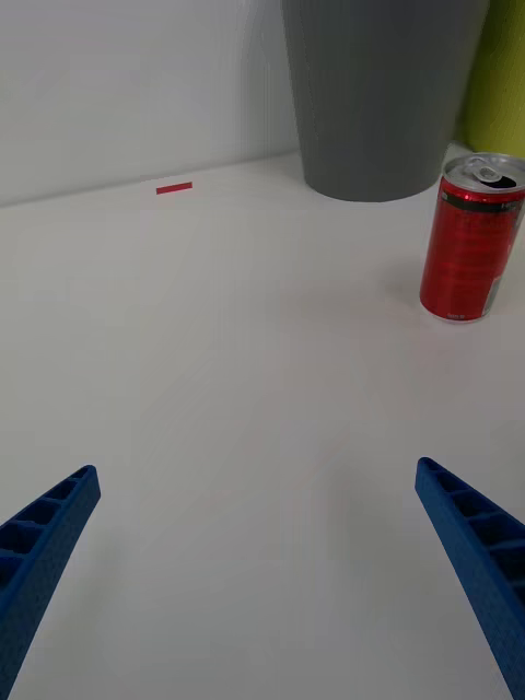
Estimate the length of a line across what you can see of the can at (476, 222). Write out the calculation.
Real size ≈ 11.0 cm
Edge pixels: (458, 320), (490, 153)
Size in pixels = √((490 − 458)² + (320 − 153)²) = 170 px
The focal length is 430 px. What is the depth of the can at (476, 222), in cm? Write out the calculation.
Distance from the camera = focal length × real size / size in pixels = 430 × 11.0 / 170 = 27.8 cm
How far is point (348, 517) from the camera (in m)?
0.205
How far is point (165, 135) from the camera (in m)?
0.529
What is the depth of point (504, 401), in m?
0.249
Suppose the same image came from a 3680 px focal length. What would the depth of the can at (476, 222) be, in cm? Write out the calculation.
Distance from the camera = focal length × real size / size in pixels = 3680 × 11.0 / 170 = 238.1 cm
